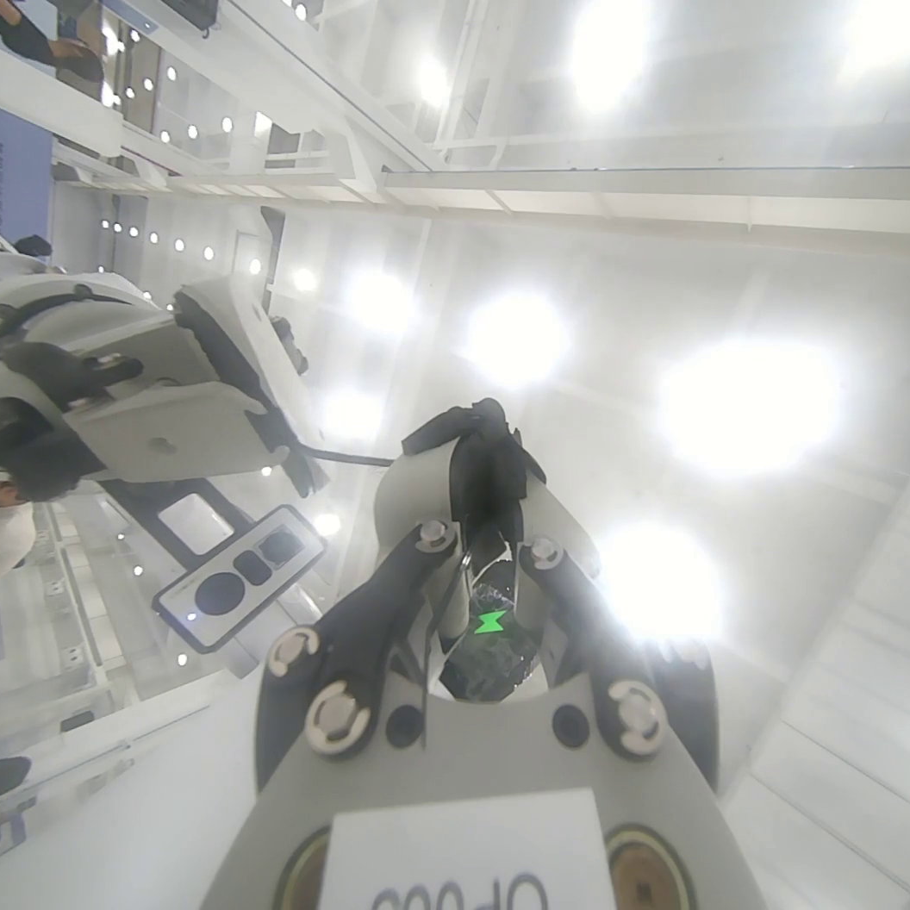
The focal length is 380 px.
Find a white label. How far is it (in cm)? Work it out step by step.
Position in the image: (535, 851)
Edges: (329, 849), (604, 849)
Apparent size = 604 − 329 = 275 px
True size ≈ 3.7 cm
Depth = focal length × true size / apparent size = 380 × 3.7 / 275 = 5.1 cm
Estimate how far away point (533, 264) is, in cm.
295.8
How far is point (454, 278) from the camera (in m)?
3.317
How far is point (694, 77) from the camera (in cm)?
241.7
